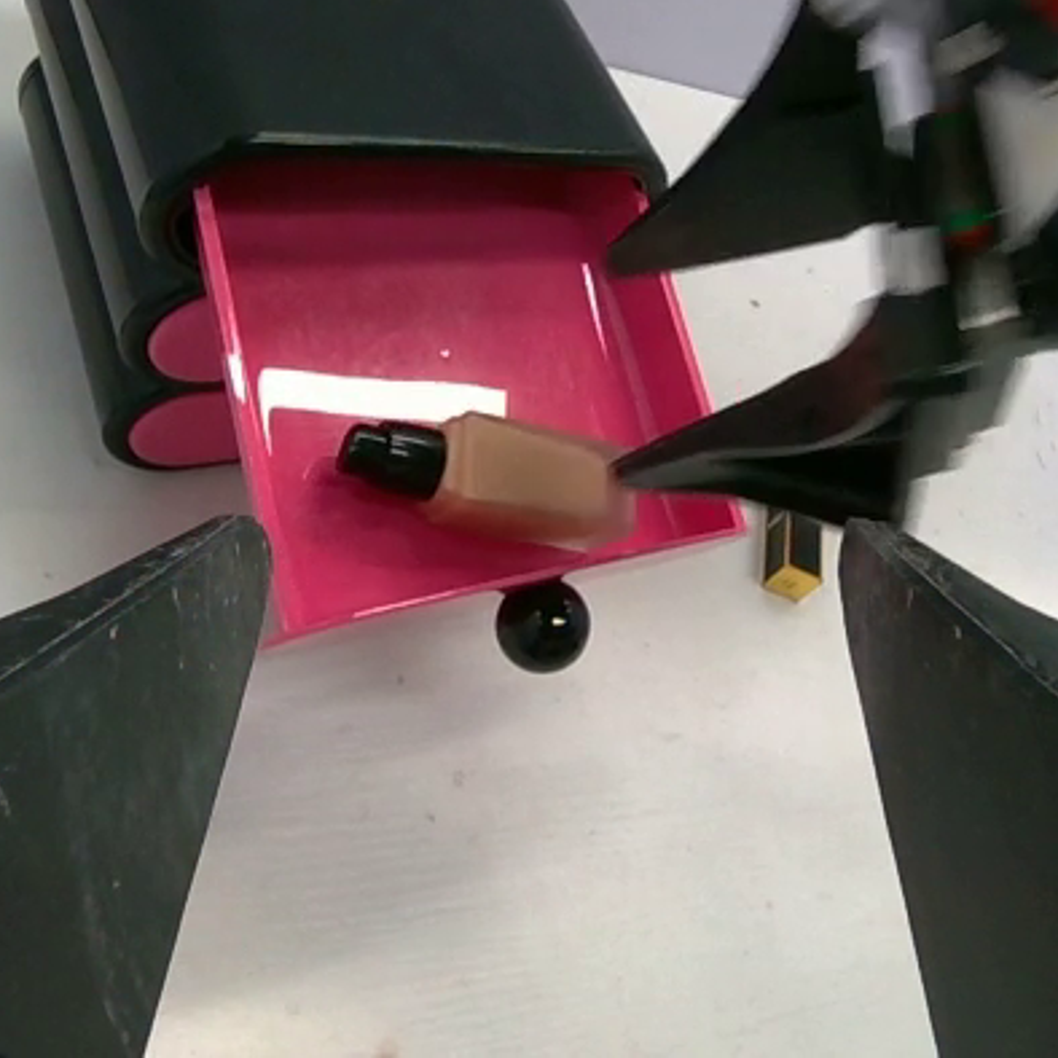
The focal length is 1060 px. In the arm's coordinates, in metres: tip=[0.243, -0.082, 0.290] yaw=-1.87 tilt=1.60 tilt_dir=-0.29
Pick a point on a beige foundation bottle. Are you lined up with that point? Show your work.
Beige foundation bottle: pixel (495, 479)
Spot straight below the gripper: (198, 984)
Error right in the picture ~ 0.037 m
Error up in the picture ~ 0.117 m
Picture right, in the arm's axes = (cos(yaw), sin(yaw)) = (cos(-1.87), sin(-1.87)) = (-0.295, -0.956)
Picture up, in the arm's axes = (-sin(yaw), cos(yaw)) = (0.956, -0.295)
Move = error right * picture right + error up * picture up = 0.037 * (-0.295, -0.956) + 0.117 * (0.956, -0.295) = (0.101, -0.070) m
Target = tip + move = (0.243, -0.082) + (0.101, -0.070) = (0.344, -0.152) m
Length of the move = sqrt(0.101**2 + (-0.070)**2) = 0.123 m
Lined up (within 0.02 m)? 0.123 >= 0.02, so no
